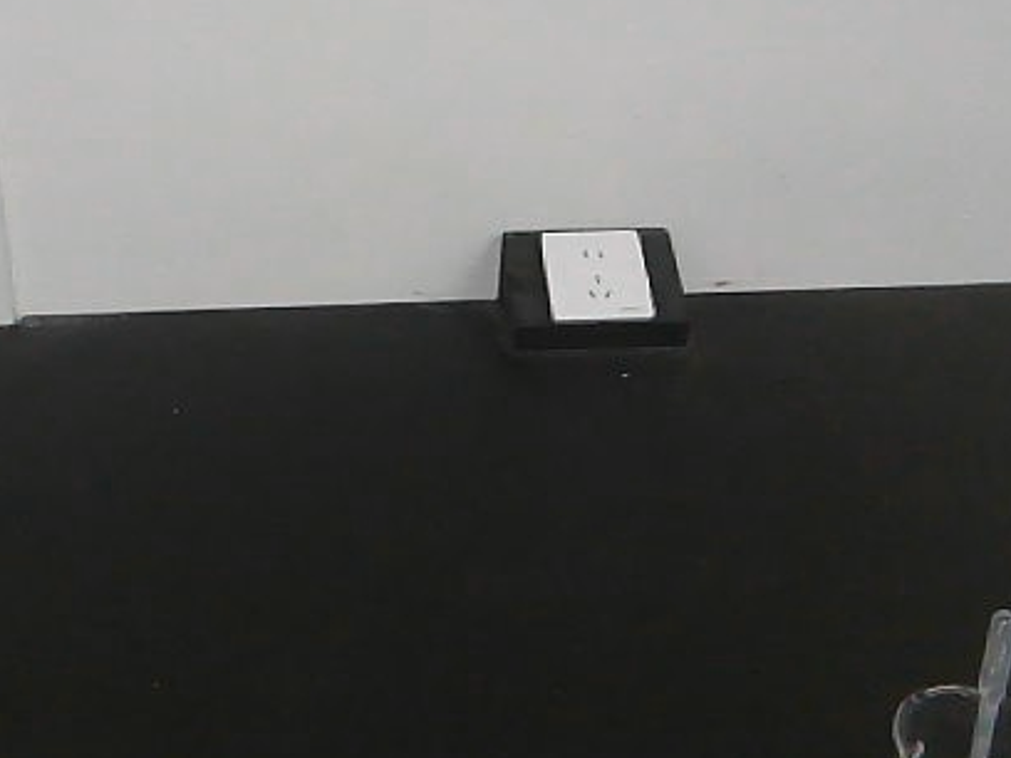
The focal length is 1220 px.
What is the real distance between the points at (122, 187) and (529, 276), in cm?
34.9
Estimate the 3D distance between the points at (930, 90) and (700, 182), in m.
0.211
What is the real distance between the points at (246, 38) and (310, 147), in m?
0.106
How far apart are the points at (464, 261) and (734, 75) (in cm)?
27.7
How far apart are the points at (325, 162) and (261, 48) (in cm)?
11.1
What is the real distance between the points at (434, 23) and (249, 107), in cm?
16.7
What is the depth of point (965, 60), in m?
1.035
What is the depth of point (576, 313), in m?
1.002
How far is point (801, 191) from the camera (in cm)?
107.4
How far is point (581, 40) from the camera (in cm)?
99.5
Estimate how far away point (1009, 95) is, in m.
1.048
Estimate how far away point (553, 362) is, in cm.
99.4
